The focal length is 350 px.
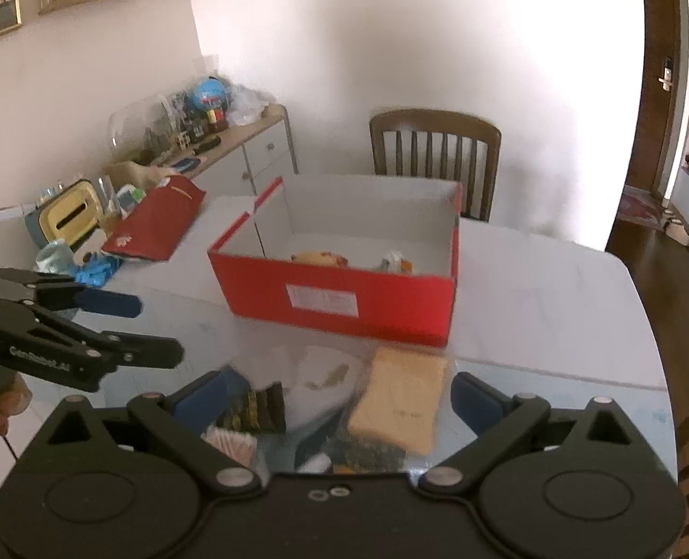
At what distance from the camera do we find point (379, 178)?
48.8 cm

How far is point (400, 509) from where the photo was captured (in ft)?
0.157

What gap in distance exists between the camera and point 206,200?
2.488ft

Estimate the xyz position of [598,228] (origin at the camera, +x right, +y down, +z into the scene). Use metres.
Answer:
(0.968, -0.204, 1.089)

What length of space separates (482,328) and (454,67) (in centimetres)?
93.7

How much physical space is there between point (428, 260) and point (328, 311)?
0.189 meters

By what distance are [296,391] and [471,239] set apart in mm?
353

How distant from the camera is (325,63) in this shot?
1.073 meters

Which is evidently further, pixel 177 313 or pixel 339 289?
pixel 177 313

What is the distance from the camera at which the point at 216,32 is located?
107.1 centimetres

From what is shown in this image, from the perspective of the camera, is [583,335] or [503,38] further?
[503,38]

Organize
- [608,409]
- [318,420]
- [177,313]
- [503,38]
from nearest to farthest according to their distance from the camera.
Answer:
[608,409]
[318,420]
[177,313]
[503,38]

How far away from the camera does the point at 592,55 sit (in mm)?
716

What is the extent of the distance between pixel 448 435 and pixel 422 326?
11.6cm

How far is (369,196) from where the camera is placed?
51.1 cm

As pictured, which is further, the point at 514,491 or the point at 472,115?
the point at 472,115

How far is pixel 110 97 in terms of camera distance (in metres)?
0.822

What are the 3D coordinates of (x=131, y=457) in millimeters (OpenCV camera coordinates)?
(-42, 35, 54)

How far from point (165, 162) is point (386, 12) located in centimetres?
84.7

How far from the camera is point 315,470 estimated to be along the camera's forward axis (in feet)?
0.895

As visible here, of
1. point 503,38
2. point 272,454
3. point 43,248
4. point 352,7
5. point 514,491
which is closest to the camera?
point 514,491

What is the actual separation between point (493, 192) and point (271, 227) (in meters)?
0.852

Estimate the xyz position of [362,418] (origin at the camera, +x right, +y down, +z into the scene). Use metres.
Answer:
(0.017, 0.126, 0.303)
